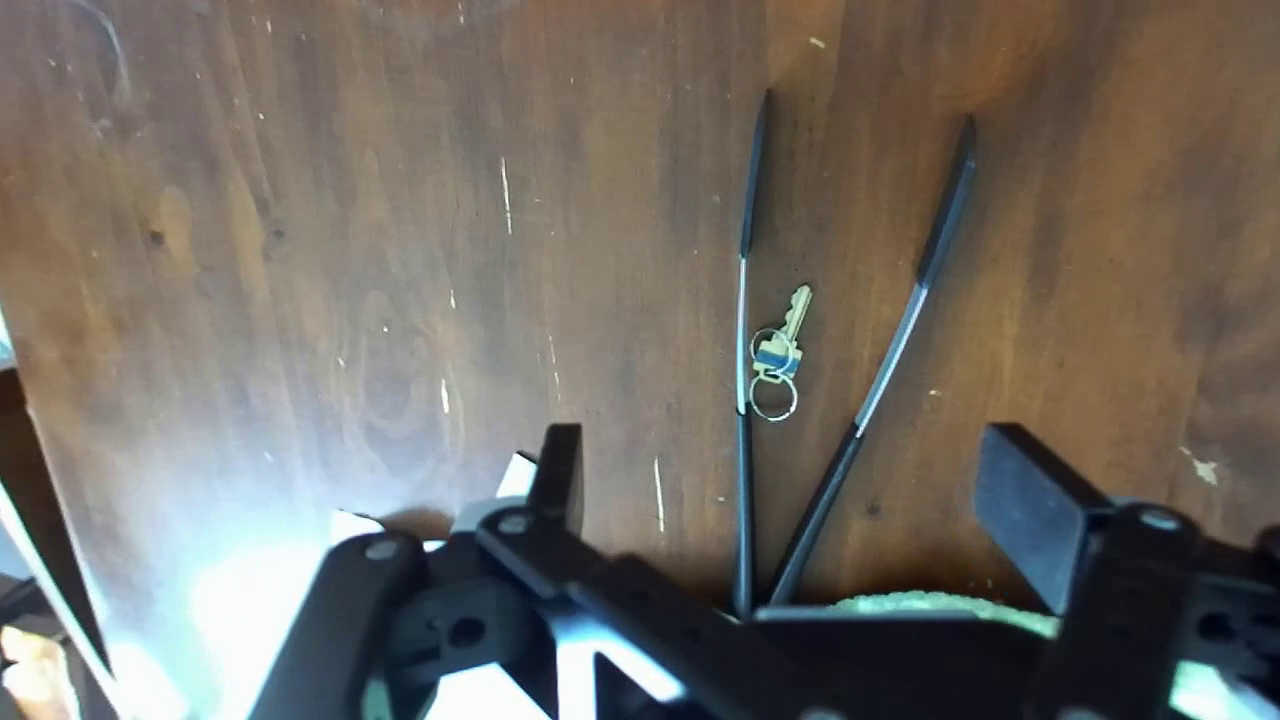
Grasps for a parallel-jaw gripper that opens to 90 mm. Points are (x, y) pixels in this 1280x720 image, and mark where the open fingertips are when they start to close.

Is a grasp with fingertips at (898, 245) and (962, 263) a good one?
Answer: Yes

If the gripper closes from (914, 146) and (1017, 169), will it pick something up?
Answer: No

